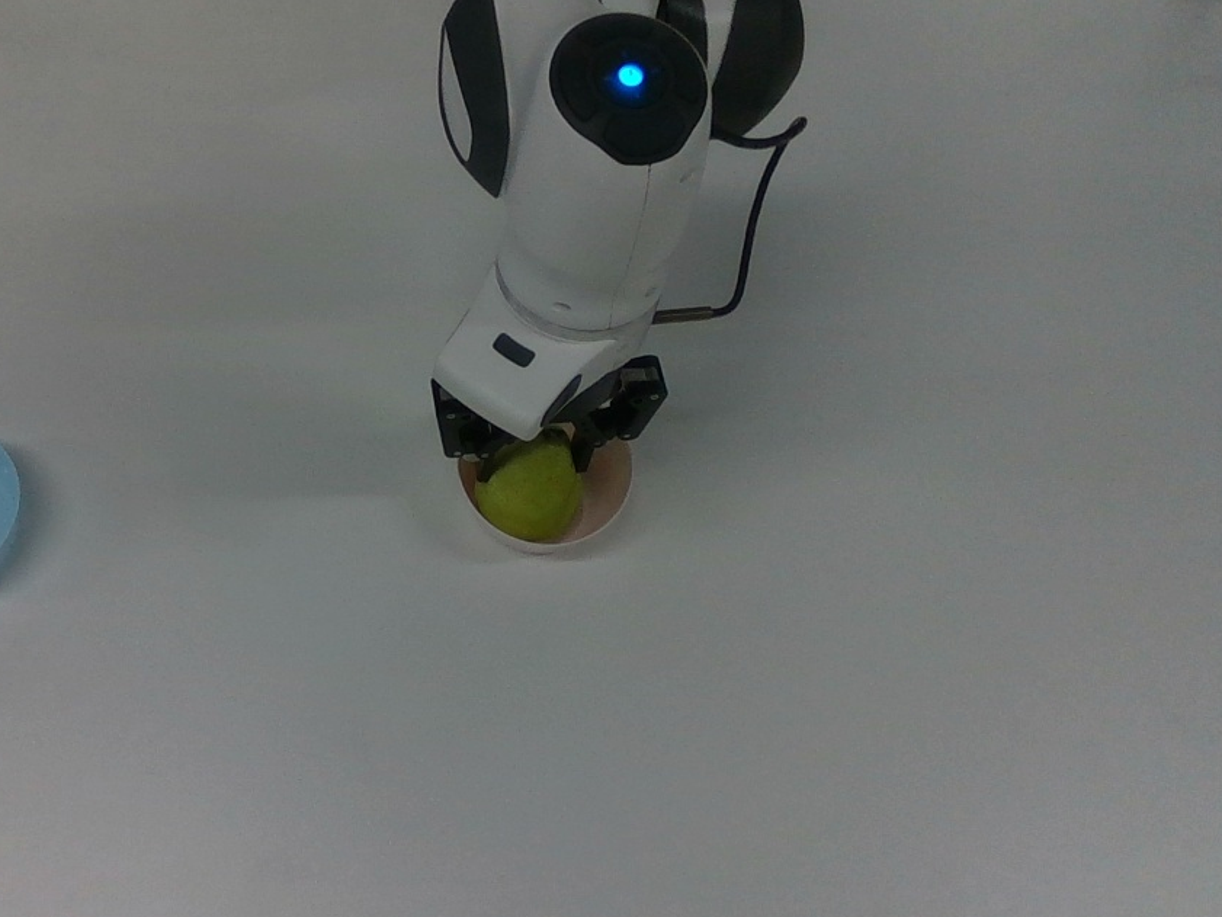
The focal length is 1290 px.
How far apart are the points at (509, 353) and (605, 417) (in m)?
0.18
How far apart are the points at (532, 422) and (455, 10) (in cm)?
20.4
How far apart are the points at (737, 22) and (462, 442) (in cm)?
29.6
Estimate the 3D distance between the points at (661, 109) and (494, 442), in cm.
29.1
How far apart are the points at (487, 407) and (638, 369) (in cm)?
16.3
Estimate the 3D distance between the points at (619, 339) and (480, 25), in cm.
16.7
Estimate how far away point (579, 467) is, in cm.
85.0
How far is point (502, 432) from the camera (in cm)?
78.6
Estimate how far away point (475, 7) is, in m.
0.62
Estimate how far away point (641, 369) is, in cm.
77.7
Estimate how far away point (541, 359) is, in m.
0.65
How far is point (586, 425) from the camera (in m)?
0.78
